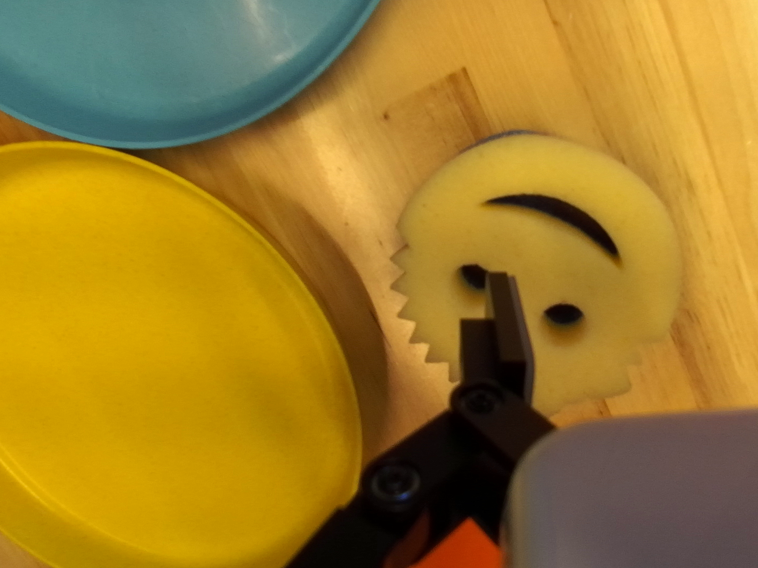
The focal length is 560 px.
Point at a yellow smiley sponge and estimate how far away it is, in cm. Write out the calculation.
Position in the image: (532, 210)
Edges: (400, 219), (671, 319)
Span in pixels = sqrt((671 - 400)^2 + (319 - 219)^2) = 289 px
Actual span: about 10.1 cm
Depth = focal length * actual span / span in pixels = 560 * 10.1 / 289 = 19.6 cm
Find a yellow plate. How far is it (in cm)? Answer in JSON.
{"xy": [149, 444], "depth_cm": 30.1}
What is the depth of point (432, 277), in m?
0.202
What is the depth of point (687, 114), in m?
0.205
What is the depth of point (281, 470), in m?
0.291
